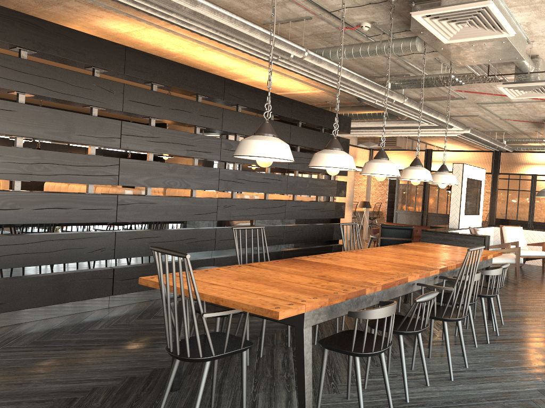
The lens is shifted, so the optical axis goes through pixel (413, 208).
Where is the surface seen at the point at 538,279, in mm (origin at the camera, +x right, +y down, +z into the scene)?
(2362, 1336, 8286)

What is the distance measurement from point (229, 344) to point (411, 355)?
5.78 feet

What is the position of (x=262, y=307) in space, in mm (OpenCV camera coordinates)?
(-742, 493, 2191)

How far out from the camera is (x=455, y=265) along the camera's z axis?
13.4 ft

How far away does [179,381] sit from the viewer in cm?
293

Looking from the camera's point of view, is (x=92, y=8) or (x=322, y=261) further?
(x=92, y=8)

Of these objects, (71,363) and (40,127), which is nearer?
(71,363)

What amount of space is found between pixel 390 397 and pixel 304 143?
5013 millimetres

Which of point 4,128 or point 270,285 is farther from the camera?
point 4,128

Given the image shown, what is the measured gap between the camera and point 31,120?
393 centimetres

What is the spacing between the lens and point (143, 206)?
4852mm

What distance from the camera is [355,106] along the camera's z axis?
8284 mm

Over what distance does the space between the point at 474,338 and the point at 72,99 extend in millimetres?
4439

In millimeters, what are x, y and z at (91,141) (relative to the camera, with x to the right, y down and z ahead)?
(-3165, -659, 4353)

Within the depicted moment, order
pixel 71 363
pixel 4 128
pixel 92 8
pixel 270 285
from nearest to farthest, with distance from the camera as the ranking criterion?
pixel 270 285 → pixel 71 363 → pixel 4 128 → pixel 92 8

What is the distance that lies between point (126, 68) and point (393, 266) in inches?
138

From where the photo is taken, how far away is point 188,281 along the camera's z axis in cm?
224

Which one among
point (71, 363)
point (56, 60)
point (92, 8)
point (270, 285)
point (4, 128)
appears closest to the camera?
point (270, 285)

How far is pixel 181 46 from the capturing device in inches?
222

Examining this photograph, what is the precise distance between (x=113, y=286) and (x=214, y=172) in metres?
1.71

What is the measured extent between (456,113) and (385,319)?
6.79 m

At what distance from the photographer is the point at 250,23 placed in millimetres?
3789

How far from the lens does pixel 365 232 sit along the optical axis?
43.6 feet
